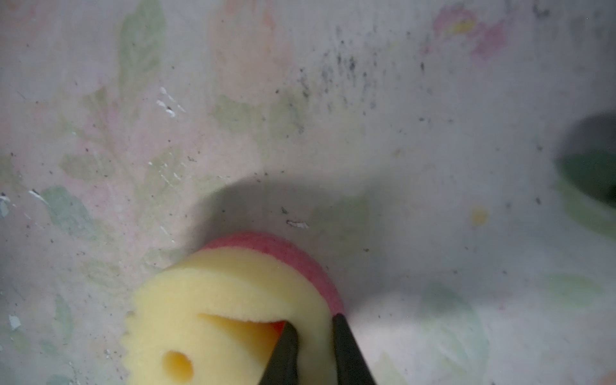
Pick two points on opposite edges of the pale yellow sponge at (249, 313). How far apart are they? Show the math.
Actual span: about 8.2 cm
Opposite edges: (131, 313), (331, 313)
Apparent span = 331 - 131 = 200 px
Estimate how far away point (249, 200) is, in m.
0.117
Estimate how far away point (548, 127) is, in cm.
8.4
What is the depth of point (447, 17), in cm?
8.5
